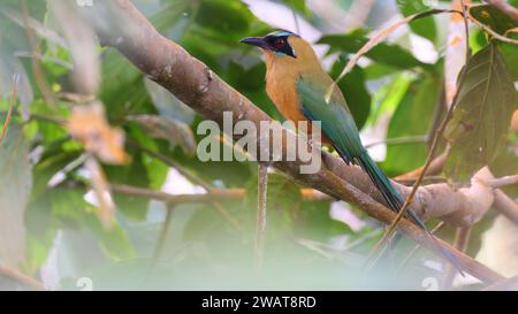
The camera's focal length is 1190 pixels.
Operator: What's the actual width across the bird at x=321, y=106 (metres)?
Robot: 0.07 meters
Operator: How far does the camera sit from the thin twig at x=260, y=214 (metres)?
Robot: 1.30 meters
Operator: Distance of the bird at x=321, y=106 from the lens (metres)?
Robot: 1.57 meters
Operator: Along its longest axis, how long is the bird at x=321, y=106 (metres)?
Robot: 0.41 meters
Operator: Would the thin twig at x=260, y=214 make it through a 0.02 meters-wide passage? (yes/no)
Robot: yes
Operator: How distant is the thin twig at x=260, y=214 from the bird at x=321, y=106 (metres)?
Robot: 0.31 meters
